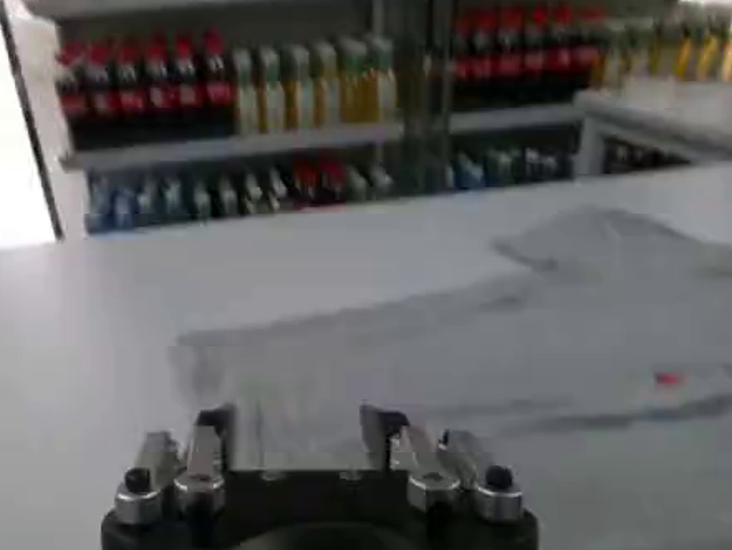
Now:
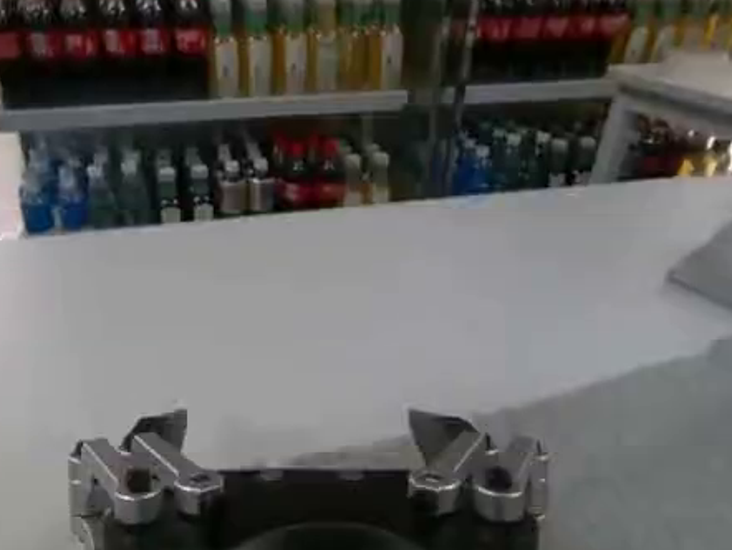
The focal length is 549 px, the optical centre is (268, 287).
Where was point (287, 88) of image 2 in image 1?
[298, 126]
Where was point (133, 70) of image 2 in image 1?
[173, 118]
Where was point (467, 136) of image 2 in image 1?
[466, 158]
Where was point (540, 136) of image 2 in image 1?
[530, 155]
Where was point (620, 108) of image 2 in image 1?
[590, 129]
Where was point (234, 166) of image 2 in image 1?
[257, 191]
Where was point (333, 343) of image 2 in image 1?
[260, 285]
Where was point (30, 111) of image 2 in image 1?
[96, 153]
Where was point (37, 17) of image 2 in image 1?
[99, 81]
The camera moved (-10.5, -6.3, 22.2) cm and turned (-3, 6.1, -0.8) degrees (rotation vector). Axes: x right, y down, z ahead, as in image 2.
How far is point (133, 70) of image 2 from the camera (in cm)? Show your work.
In image 1: (173, 118)
Lens distortion: small
With the camera's turn undone = (173, 118) rotated by (3, -6.1, 0.8) degrees = (112, 80)
Parallax in x = 112 - 133 = -21 px
Pixels from centre = 112 - 268 = -156 px
Depth = (focal length * move right - pixels from centre * move ahead) / parallax = (549 * (-10.5) - (-156) * 22.2) / (-21) = (-5764.5 - (-3463.2)) / (-21) = -2301.3 / (-21) = 109.6 cm
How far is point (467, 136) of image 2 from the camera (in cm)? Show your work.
In image 1: (466, 158)
Lens distortion: small
With the camera's turn undone = (466, 158) rotated by (3, -6.1, 0.8) degrees = (406, 134)
Parallax in x = 406 - 467 = -61 px
Pixels from centre = 406 - 268 = 138 px
Depth = (focal length * move right - pixels from centre * move ahead) / parallax = (549 * (-10.5) - 138 * 22.2) / (-61) = (-5764.5 - 3063.6) / (-61) = -8828.1 / (-61) = 144.7 cm
